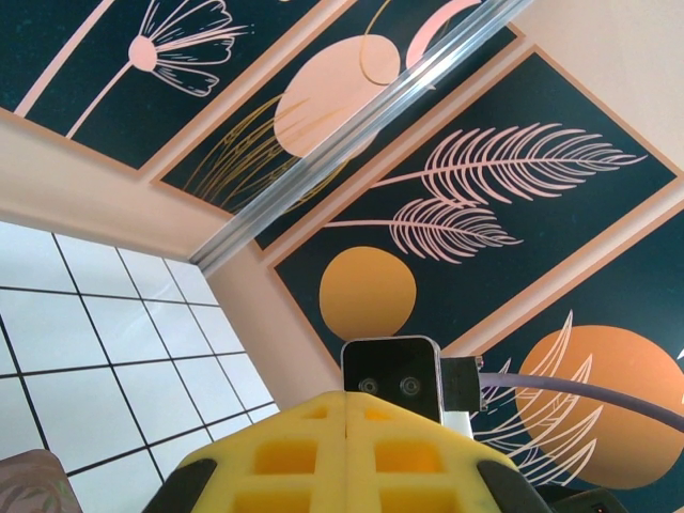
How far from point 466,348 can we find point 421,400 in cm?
55.1

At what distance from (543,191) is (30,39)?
699mm

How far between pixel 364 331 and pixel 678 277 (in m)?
0.484

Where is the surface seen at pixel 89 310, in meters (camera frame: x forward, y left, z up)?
(0.501, 0.299, -0.062)

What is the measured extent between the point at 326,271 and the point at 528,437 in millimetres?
429

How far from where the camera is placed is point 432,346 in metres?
0.185

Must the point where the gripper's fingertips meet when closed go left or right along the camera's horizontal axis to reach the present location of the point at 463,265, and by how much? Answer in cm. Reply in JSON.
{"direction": "right", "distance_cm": 20.8}

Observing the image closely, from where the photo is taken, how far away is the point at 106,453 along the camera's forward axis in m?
0.398

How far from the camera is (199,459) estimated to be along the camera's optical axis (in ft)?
0.212

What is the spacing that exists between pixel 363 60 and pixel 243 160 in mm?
256

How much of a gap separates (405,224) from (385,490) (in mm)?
717

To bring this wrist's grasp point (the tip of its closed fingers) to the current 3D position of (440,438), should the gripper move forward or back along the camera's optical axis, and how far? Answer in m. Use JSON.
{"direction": "back", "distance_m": 0.023}

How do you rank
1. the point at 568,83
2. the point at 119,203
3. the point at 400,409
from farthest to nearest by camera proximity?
the point at 568,83 > the point at 119,203 > the point at 400,409

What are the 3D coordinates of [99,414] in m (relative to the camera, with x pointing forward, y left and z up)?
(0.420, 0.241, -0.156)

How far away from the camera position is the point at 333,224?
2.635ft

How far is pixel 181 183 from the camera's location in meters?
0.662

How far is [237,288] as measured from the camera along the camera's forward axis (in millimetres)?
843

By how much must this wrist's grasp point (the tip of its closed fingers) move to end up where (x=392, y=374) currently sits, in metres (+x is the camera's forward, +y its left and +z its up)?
(0.091, -0.022, -0.016)

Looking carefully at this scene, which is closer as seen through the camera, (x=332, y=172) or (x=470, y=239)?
(x=470, y=239)

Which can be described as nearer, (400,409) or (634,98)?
(400,409)

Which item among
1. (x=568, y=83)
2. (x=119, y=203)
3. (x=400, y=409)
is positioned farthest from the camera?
(x=568, y=83)

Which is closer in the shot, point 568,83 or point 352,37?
point 352,37

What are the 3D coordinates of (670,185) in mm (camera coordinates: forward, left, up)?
(635, -502, 111)

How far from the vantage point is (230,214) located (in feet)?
2.672

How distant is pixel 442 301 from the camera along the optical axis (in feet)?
2.355

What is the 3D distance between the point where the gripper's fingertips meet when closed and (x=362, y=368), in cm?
9.7

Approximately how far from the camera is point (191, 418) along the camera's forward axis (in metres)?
0.524
